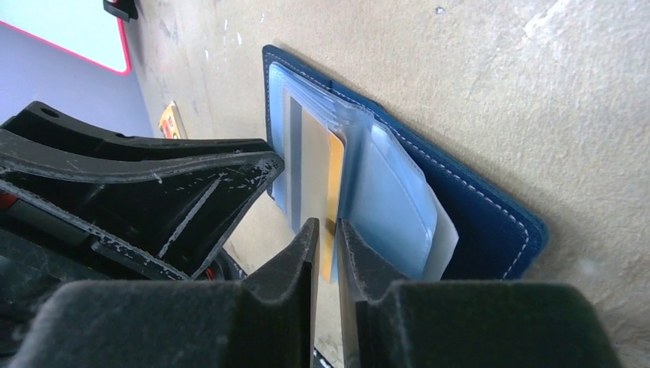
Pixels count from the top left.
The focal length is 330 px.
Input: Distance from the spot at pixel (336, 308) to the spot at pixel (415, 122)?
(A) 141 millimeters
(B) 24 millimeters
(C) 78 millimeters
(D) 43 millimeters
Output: (A)
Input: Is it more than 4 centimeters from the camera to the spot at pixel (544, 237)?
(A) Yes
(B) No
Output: (A)
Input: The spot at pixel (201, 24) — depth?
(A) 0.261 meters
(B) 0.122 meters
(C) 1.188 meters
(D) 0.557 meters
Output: (A)
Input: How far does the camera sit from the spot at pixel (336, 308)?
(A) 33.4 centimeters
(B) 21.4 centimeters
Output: (B)
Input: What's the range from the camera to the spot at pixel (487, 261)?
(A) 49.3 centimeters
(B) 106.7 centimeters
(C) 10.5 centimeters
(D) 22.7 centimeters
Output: (C)
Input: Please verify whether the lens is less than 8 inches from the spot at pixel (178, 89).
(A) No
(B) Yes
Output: (A)
